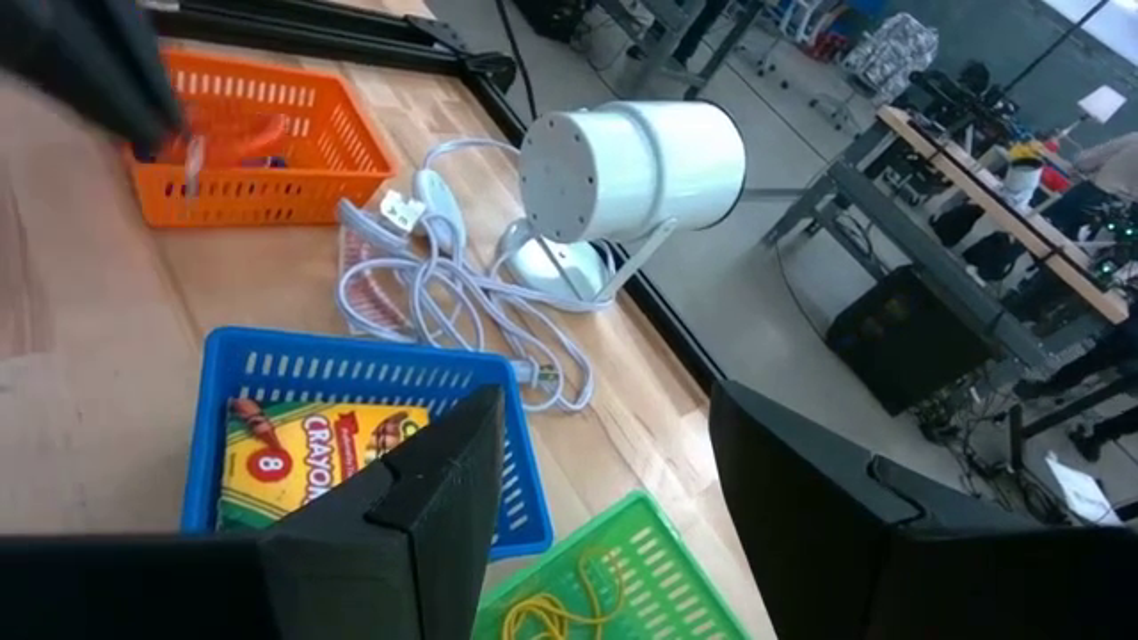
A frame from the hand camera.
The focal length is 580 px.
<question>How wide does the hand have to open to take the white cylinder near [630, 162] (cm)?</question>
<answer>Looks like 9.5 cm.</answer>
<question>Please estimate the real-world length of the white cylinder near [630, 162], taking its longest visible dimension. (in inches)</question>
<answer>I'd put the white cylinder near [630, 162] at 6.7 in.</answer>
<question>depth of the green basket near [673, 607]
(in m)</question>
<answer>Depth: 0.319 m.</answer>
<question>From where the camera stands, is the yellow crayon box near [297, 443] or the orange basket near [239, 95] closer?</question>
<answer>The yellow crayon box is nearer the lens.</answer>
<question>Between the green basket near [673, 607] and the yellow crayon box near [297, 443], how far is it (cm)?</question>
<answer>That's roughly 21.5 cm.</answer>
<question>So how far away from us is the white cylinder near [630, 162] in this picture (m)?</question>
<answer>Its depth is about 0.386 m.</answer>
